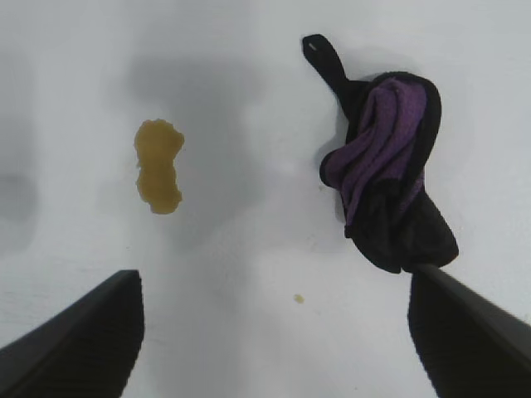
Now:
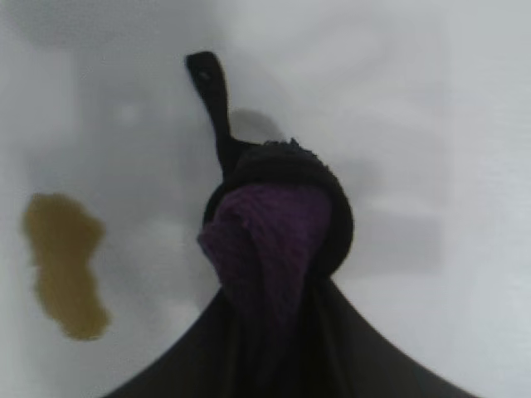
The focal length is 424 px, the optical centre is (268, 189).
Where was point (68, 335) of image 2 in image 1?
[153, 211]
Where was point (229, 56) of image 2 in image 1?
[262, 31]
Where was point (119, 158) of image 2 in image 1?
[195, 96]
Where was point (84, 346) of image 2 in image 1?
[165, 217]
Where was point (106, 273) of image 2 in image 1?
[183, 168]
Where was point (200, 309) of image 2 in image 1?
[239, 189]
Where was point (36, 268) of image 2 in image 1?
[140, 168]
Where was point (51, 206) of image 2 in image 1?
[152, 127]
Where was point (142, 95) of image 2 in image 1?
[211, 57]
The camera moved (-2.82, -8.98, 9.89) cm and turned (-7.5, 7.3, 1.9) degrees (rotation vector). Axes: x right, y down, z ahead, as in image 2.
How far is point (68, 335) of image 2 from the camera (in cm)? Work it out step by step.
In image 1: (153, 211)
Lens distortion: small
Corrected for the turn = (153, 211) rotated by (7.5, -7.3, -1.9) degrees = (92, 160)
Parallax in y = 160 - 335 = -175 px
Pixels from centre = 160 - 189 = -29 px
Depth = (focal length * move down - pixels from centre * move ahead) / parallax = (424 * (-8.98) - (-29) * 9.89) / (-175) = (-3807.52 - (-286.81)) / (-175) = -3520.71 / (-175) = 20.1 cm
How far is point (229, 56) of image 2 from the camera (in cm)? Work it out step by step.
In image 1: (262, 31)
Lens distortion: small
Corrected for the turn = (262, 31) rotated by (7.5, -7.3, -1.9) degrees = (199, -37)
Parallax in y = -37 - 56 = -93 px
Pixels from centre = -37 - 189 = -226 px
Depth = (focal length * move down - pixels from centre * move ahead) / parallax = (424 * (-8.98) - (-226) * 9.89) / (-93) = (-3807.52 - (-2235.14)) / (-93) = -1572.38 / (-93) = 16.9 cm
